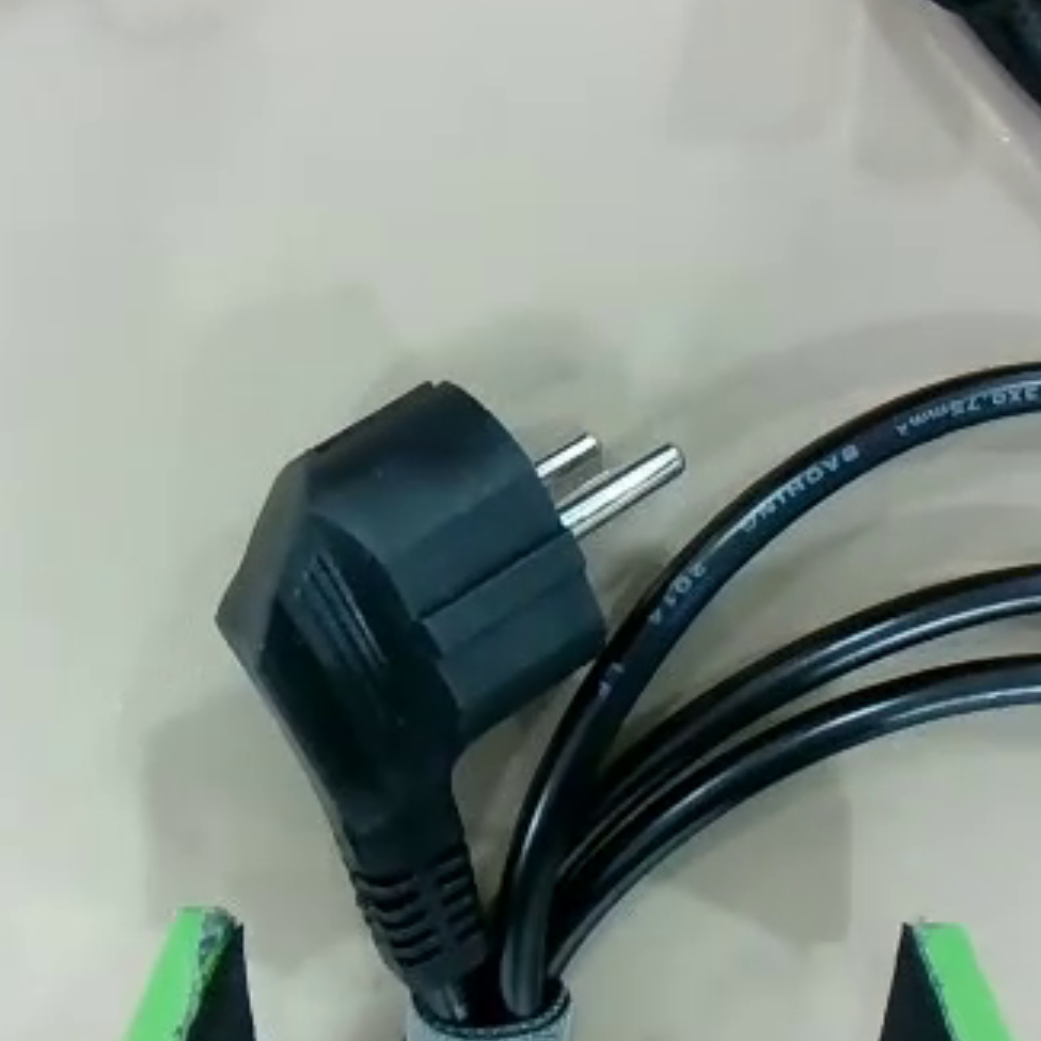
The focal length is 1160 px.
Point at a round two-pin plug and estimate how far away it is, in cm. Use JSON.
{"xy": [424, 594], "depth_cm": 12.0}
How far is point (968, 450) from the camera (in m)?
0.150
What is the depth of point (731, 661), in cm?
15.4
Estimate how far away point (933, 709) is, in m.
0.147
